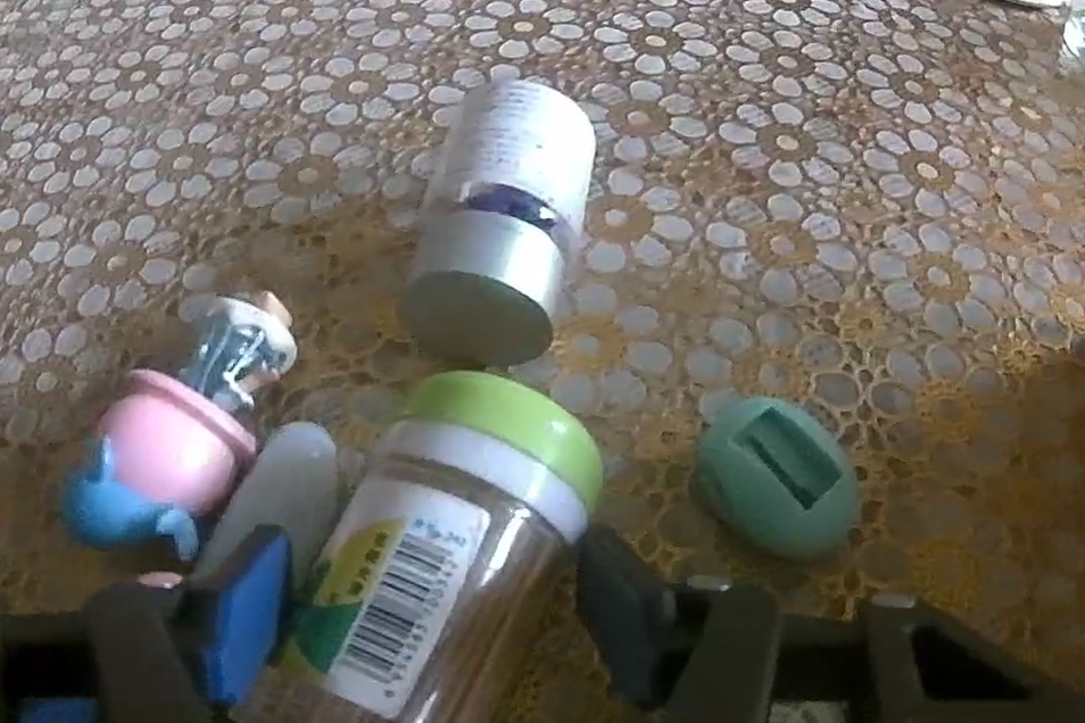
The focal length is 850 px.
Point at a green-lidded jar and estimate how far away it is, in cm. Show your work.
Pixel: (428, 591)
Opposite edges: (334, 530), (535, 635)
Apparent size = √((535 - 334)² + (635 - 530)²) = 227 px
Real size ≈ 3.8 cm
Depth = focal length · real size / apparent size = 850 · 3.8 / 227 = 14.2 cm
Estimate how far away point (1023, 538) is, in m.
0.170
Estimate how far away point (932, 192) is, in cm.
23.5
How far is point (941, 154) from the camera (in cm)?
24.4
